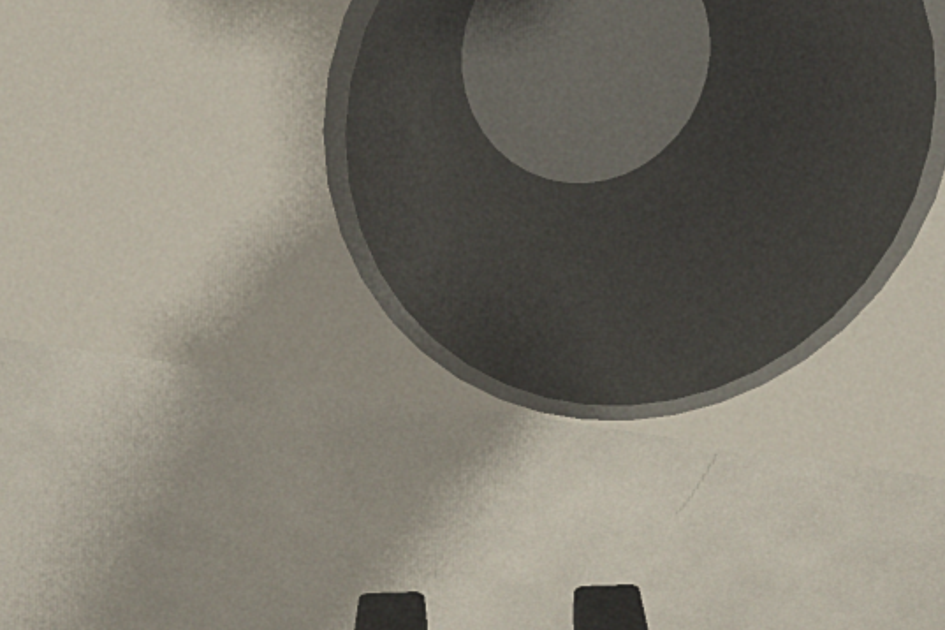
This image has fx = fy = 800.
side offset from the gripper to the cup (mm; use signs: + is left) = -35
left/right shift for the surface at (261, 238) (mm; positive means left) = 57
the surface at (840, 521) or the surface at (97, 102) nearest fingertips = surface at (97, 102)
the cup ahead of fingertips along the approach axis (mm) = 115
